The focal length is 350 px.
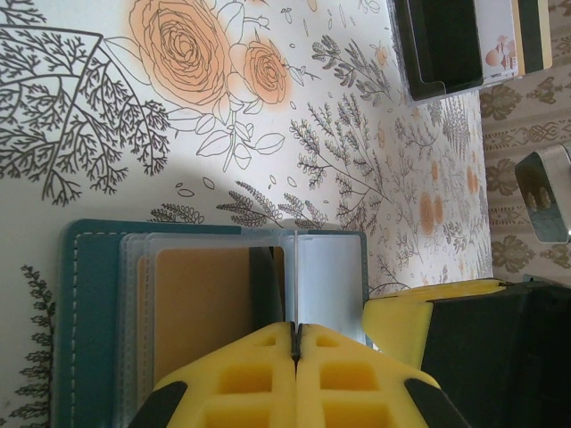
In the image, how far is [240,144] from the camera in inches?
5.30

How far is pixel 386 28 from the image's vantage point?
0.882 feet

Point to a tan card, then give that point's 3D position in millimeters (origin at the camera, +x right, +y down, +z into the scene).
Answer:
(202,312), at (-27, 30, 107)

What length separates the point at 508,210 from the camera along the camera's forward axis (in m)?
0.624

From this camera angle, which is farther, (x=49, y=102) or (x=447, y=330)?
(x=447, y=330)

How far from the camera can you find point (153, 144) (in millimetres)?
106

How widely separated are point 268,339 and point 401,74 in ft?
0.885

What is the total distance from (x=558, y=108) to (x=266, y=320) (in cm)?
69.0

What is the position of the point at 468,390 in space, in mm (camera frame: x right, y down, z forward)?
(71, 69, 135)

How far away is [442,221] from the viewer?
356mm

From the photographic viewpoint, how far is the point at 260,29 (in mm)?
149

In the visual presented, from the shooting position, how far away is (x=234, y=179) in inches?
5.15

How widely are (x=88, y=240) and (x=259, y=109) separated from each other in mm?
85

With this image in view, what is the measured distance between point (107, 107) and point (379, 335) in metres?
0.143

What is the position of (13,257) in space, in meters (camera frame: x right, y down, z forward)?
(-0.061, 0.010, 0.077)

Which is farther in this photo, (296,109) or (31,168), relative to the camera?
(296,109)

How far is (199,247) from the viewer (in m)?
0.110

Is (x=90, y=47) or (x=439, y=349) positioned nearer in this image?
(x=90, y=47)
